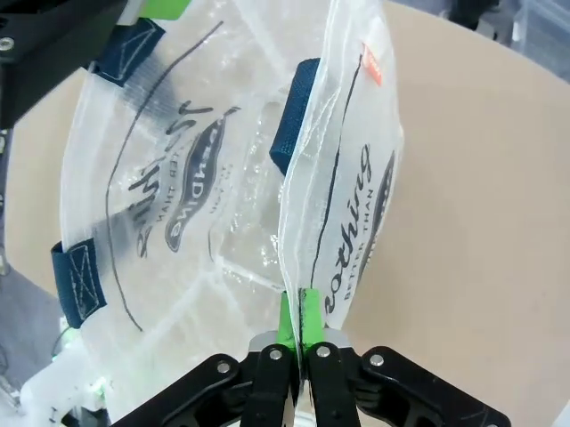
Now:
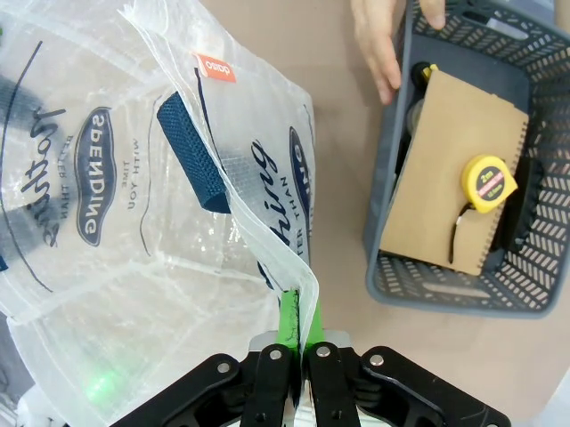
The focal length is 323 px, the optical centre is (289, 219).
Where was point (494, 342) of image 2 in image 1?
[506, 364]
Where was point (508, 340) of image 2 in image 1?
[520, 363]
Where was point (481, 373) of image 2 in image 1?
[491, 394]
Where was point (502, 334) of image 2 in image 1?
[514, 358]
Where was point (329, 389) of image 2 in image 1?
on the gripper
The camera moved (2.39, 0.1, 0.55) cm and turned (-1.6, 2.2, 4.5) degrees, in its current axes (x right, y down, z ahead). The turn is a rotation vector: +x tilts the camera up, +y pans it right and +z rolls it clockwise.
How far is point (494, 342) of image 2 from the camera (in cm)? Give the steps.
Same point in image 1: (506, 364)
Lens distortion: too large to triangulate
Estimated depth ~ 37.9 cm
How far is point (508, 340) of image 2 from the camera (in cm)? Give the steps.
Same point in image 1: (520, 363)
Lens distortion: too large to triangulate
Estimated depth ~ 37.6 cm
